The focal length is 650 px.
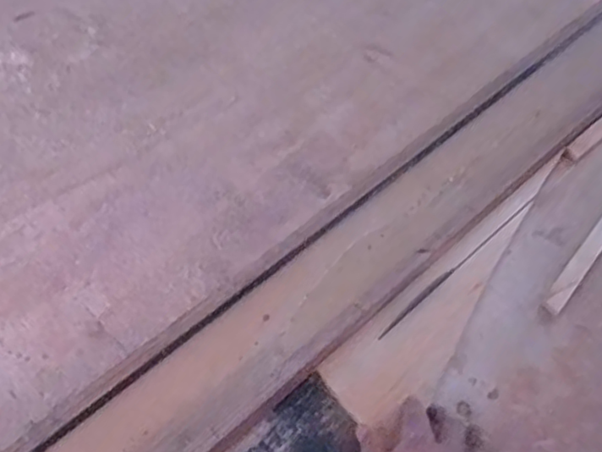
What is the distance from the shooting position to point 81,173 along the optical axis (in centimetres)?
77.1

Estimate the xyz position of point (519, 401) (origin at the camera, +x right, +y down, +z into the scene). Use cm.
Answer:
(21.3, 17.1, 62.9)

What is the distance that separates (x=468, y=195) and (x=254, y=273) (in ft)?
0.872

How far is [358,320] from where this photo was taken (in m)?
0.655

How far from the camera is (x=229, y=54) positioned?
2.981 ft

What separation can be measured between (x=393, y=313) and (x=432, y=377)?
75 millimetres

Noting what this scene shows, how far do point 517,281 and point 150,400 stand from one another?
15.92 inches

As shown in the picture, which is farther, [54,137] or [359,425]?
[54,137]

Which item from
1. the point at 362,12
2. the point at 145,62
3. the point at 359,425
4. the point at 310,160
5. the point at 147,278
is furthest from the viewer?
the point at 362,12

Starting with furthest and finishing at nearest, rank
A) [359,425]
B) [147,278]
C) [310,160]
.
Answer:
[310,160]
[147,278]
[359,425]

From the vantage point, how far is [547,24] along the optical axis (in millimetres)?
913

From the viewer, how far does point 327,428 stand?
608 millimetres

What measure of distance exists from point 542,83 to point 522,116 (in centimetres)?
6.6

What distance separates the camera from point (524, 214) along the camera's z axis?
746mm

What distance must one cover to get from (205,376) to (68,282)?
0.630 ft

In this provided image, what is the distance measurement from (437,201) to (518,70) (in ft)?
0.812

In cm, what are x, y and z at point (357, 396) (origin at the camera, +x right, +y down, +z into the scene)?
(5.4, 16.4, 62.0)

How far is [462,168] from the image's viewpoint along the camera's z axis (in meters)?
0.763

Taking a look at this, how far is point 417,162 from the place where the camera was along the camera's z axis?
0.766 metres

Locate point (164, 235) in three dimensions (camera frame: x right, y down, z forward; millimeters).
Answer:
(-154, 11, 728)

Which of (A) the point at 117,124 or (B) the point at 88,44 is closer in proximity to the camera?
(A) the point at 117,124

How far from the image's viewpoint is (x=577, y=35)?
0.880 meters

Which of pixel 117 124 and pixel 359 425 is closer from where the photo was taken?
pixel 359 425
